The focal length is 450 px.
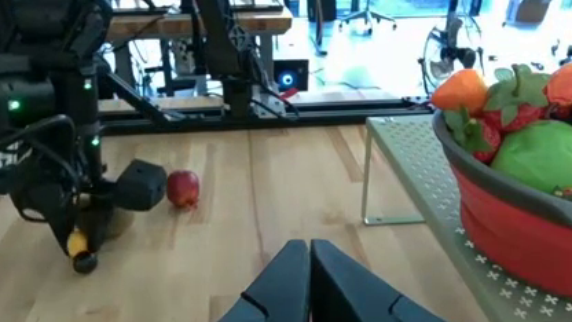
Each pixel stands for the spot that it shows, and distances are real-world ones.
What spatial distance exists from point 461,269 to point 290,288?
253mm

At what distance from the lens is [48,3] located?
408 millimetres

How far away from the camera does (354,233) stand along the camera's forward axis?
0.540 m

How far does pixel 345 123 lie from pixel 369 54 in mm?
3084

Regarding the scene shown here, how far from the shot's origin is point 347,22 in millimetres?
3878

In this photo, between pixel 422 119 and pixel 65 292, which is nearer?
pixel 65 292

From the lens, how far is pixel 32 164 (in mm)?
410

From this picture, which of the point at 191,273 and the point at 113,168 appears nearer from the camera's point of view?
the point at 191,273

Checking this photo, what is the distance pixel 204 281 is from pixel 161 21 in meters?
1.447

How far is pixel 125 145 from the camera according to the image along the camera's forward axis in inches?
29.73

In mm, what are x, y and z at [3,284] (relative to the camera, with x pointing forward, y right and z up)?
(456, -299, -130)

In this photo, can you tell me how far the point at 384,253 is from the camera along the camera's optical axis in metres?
0.506

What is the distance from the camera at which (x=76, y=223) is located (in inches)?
18.66

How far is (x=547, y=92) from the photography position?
0.282 m

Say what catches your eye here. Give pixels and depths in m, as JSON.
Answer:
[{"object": "green apple", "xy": [550, 157], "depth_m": 0.264}]

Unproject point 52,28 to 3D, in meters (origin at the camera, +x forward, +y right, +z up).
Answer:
(0.404, -0.210, 0.119)

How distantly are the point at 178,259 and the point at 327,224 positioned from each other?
186 millimetres

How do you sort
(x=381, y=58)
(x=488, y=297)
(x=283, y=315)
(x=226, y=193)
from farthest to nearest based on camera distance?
(x=381, y=58), (x=226, y=193), (x=488, y=297), (x=283, y=315)
